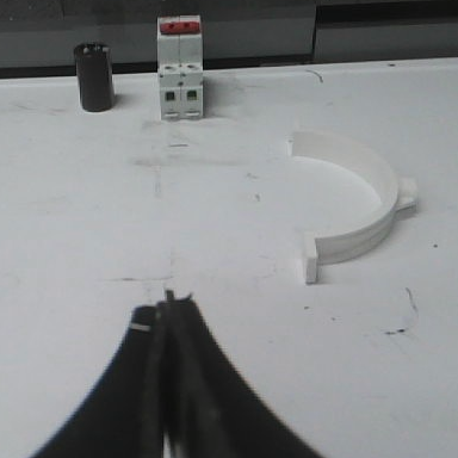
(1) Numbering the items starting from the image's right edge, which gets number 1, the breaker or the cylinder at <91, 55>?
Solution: The breaker
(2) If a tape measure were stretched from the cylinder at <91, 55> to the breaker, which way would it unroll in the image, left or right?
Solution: Right
